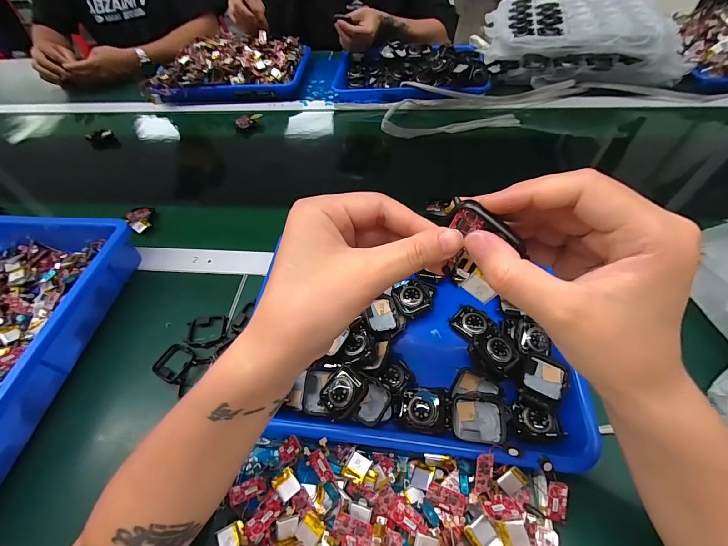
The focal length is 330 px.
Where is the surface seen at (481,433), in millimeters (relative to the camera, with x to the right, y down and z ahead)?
(98, 134, 274)

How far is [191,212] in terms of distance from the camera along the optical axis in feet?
1.964

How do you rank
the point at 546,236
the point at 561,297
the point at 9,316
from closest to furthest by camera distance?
the point at 561,297 → the point at 546,236 → the point at 9,316

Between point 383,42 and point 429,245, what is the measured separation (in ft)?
2.697

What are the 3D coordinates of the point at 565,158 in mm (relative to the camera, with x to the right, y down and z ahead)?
(1029, -584, 1674)

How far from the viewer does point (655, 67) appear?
59.1cm

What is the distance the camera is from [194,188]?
4.539 feet

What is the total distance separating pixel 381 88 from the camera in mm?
682

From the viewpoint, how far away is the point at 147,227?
1.682ft

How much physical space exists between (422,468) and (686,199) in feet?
2.936

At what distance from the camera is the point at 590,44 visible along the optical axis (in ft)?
1.958

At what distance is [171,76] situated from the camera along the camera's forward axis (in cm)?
73.5

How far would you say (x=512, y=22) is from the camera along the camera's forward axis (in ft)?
2.286

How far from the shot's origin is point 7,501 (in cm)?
31.0

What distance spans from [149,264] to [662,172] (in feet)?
5.873

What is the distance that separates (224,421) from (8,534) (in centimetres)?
34.9

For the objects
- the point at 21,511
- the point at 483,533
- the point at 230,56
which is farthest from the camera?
the point at 230,56

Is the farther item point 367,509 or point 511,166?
point 511,166

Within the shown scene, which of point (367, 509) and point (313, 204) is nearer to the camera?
point (313, 204)

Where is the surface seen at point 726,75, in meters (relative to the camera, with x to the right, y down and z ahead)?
(0.651, -0.355, 0.588)

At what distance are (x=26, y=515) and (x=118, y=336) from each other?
0.186 m

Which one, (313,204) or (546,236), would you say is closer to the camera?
(313,204)

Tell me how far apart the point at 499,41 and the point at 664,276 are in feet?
2.363
